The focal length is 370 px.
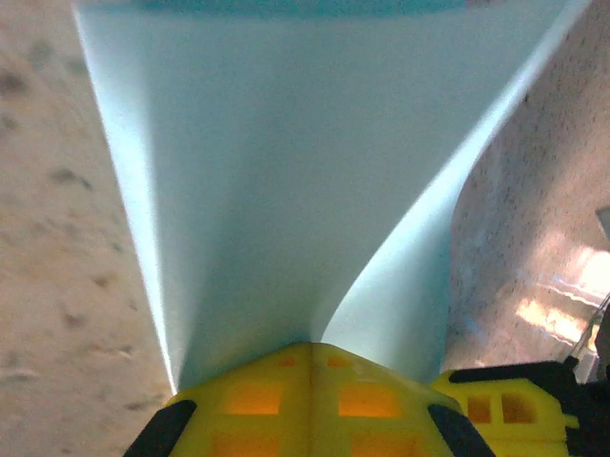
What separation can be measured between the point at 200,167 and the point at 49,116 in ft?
0.078

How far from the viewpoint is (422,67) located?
0.312ft

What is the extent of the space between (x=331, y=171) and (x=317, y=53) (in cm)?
2.5

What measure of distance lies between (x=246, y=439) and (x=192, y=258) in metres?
0.031

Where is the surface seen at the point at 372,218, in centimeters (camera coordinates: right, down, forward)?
(1.8, -0.3, 9.9)

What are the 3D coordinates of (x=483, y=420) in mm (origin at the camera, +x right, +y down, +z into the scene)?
(58, 63, 119)

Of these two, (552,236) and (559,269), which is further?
(559,269)

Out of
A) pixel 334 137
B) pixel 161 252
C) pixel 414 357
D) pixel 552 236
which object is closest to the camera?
pixel 161 252

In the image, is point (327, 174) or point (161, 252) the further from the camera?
point (327, 174)

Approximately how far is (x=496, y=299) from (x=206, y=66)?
0.567 feet

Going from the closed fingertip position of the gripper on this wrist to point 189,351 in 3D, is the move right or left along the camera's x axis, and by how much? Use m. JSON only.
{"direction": "left", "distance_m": 0.023}

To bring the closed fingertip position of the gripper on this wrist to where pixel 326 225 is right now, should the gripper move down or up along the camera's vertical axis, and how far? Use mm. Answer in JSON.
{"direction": "up", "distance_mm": 35}

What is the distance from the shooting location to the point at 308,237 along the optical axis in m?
0.087

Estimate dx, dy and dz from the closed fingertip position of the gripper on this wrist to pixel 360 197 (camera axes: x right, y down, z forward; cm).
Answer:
(1.3, -4.2, 0.1)

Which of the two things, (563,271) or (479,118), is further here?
(563,271)

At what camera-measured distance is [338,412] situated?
0.062 metres

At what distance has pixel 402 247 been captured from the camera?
0.370ft

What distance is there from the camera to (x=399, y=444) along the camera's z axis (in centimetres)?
5.9

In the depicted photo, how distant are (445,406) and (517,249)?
0.142 meters

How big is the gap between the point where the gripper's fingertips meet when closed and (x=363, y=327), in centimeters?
2.2

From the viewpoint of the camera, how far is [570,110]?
0.556 ft

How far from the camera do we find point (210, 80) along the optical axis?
0.203 feet

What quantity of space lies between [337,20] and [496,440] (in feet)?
0.405

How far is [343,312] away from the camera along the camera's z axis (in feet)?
0.329

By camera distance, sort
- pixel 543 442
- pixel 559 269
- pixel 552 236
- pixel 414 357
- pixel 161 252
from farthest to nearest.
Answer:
pixel 559 269, pixel 552 236, pixel 414 357, pixel 543 442, pixel 161 252

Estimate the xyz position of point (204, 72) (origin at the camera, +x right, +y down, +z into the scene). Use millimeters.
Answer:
(-17, -26, 61)

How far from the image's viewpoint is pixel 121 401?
64mm
